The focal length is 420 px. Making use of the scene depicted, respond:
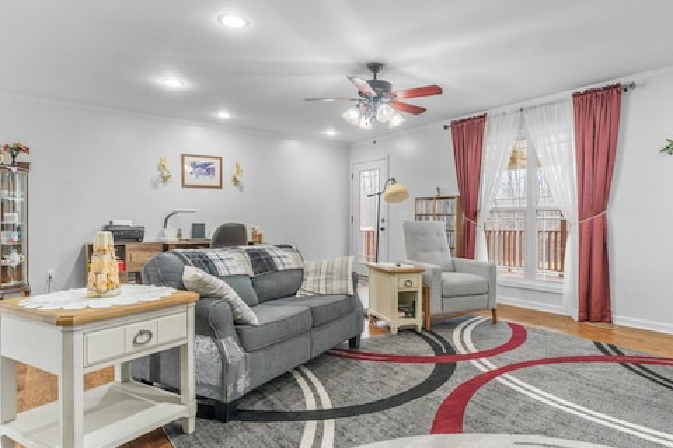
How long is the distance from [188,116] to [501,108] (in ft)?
13.5

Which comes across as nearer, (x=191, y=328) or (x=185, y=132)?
(x=191, y=328)

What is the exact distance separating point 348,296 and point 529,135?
10.0 ft

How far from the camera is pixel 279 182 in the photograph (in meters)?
6.92

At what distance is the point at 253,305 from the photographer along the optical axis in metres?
2.99

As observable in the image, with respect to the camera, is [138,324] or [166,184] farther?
[166,184]

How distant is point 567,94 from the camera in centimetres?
443

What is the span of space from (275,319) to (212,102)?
3436mm

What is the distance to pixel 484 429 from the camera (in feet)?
6.93

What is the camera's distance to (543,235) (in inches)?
191

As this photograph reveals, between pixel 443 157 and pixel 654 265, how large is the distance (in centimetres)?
288

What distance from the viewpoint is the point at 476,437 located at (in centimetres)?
204

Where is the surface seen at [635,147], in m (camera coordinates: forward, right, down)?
(3.93, 2.94, -0.75)

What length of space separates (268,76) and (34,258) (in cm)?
348

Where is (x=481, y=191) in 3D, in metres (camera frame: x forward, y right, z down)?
(5.26, 1.86, -0.42)

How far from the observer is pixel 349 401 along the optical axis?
2.48m

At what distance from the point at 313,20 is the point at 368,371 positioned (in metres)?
2.48

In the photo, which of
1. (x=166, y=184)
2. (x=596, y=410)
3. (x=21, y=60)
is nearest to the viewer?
(x=596, y=410)

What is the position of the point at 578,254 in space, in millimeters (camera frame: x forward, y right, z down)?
(4326, 2576, 319)

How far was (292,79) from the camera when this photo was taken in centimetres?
417

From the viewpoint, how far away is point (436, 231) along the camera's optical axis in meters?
4.67

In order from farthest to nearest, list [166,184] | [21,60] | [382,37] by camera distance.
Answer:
[166,184], [21,60], [382,37]
